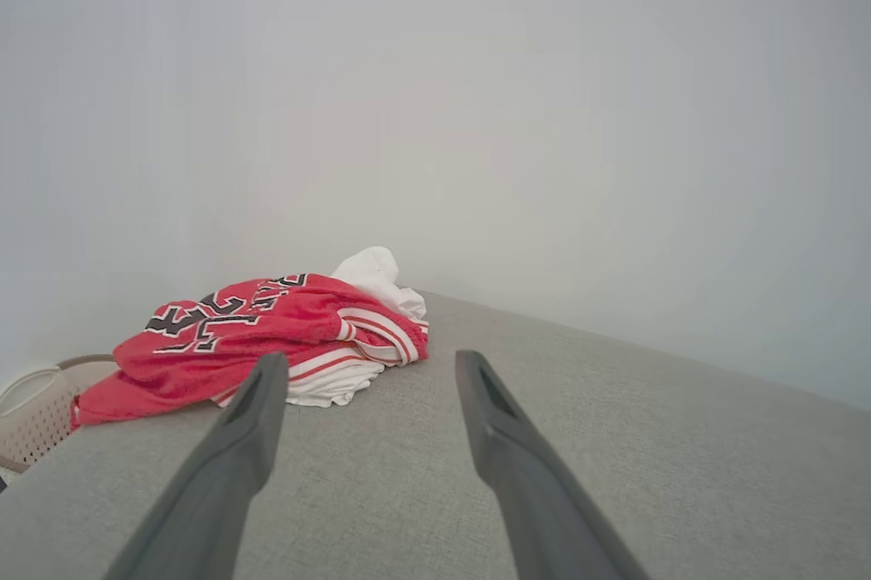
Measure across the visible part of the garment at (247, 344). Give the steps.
Real span: about 27.0 cm
Endpoints: (115, 356), (428, 330)
Span in the image = sqrt((428 - 115)^2 + (356 - 330)^2) = 314 px
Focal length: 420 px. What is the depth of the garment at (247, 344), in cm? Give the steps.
Distance = focal length * real span / span in the image = 420 * 27.0 / 314 = 36.1 cm
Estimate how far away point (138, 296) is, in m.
0.79
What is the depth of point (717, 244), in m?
0.54
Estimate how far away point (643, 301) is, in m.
0.60
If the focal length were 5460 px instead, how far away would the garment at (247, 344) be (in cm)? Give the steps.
Distance = focal length * real span / span in the image = 5460 * 27.0 / 314 = 469.5 cm
